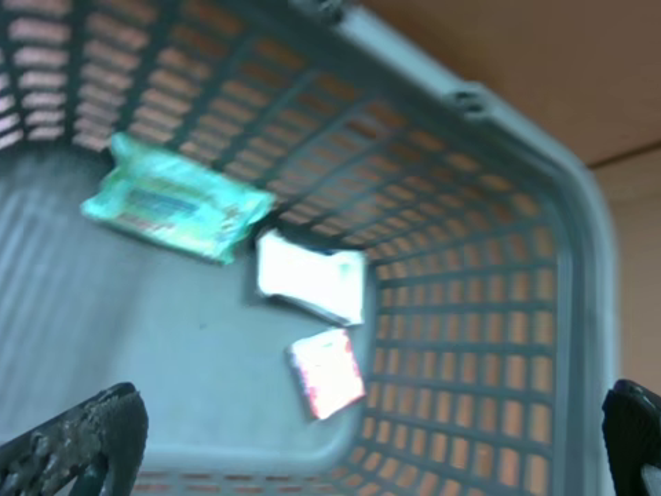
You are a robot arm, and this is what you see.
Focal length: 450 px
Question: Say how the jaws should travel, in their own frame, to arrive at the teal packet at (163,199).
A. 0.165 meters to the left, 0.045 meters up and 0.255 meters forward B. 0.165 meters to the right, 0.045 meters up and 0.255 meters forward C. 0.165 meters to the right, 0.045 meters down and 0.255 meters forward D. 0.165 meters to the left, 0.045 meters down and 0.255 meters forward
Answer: D. 0.165 meters to the left, 0.045 meters down and 0.255 meters forward

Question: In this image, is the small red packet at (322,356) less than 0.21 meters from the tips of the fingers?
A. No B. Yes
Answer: A. No

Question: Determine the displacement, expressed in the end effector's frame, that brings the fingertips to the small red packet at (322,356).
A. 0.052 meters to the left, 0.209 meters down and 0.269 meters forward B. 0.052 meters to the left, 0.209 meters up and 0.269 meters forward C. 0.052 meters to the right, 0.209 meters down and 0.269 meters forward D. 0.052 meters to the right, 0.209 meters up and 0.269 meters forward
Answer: A. 0.052 meters to the left, 0.209 meters down and 0.269 meters forward

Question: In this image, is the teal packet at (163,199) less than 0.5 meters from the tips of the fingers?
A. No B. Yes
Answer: B. Yes

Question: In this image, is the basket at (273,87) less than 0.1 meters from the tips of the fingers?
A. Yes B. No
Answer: B. No

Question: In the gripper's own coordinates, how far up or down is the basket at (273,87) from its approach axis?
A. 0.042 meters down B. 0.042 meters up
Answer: B. 0.042 meters up

